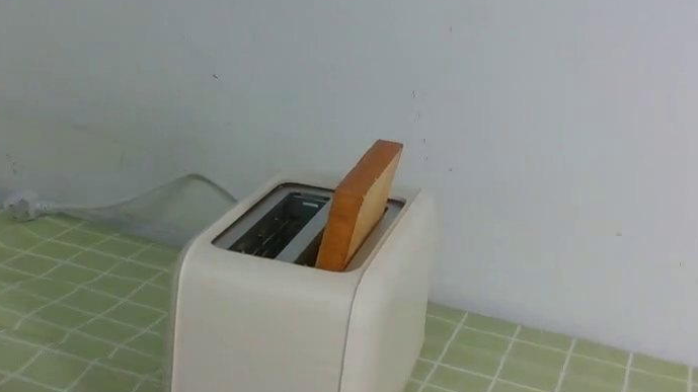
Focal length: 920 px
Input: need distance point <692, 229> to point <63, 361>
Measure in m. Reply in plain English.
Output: The distance from point <692, 229> to point <63, 361> is 0.531 m.
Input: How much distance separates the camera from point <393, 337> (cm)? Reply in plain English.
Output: Point <393, 337> appears at a camera distance of 58.6 cm.
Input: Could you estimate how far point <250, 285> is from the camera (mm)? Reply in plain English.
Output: The distance from the camera to point <250, 285> is 524 mm.
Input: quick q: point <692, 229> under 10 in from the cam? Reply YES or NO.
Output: NO
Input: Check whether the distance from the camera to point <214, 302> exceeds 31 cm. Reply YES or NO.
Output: YES
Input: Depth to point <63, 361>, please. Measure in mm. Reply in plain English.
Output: Relative to the camera, point <63, 361> sits at a depth of 725 mm.
